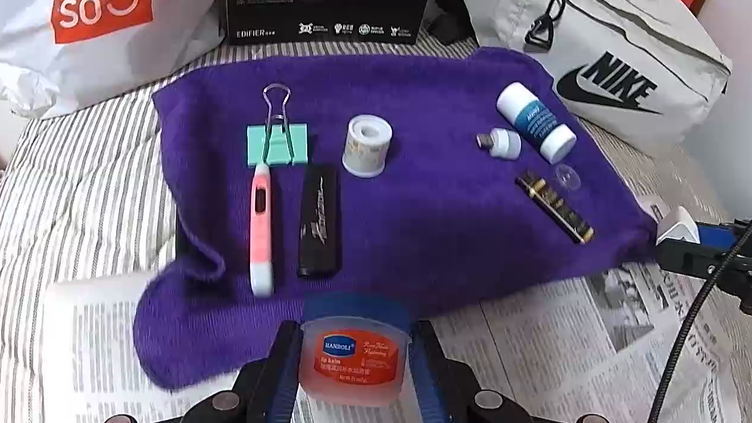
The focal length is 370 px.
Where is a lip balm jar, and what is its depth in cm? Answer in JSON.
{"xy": [352, 358], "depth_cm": 10.5}
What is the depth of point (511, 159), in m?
0.282
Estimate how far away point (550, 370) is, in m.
0.195
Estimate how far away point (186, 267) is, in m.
0.161
